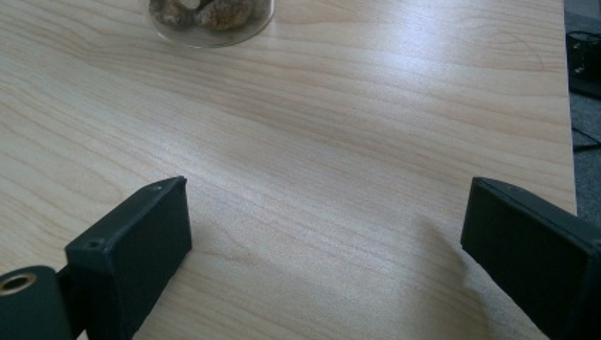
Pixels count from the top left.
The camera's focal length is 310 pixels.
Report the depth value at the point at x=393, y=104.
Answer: The point at x=393, y=104 sits about 13.0 cm away.
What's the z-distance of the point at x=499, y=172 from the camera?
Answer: Roughly 11.6 cm.
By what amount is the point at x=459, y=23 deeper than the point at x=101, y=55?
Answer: 2.4 cm, approximately.
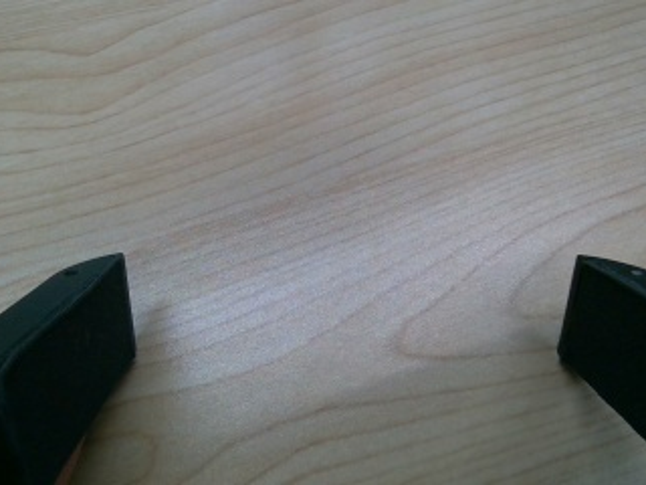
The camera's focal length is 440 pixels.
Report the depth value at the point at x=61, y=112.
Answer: The point at x=61, y=112 sits about 12.5 cm away.
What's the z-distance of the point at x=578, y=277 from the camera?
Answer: Roughly 8.1 cm.
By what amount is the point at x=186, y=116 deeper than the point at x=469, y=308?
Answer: 2.3 cm, approximately.
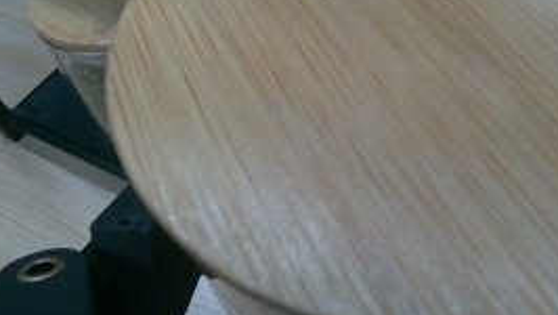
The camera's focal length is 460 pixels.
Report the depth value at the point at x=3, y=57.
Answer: The point at x=3, y=57 sits about 30.3 cm away.
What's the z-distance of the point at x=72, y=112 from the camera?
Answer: Roughly 26.1 cm.
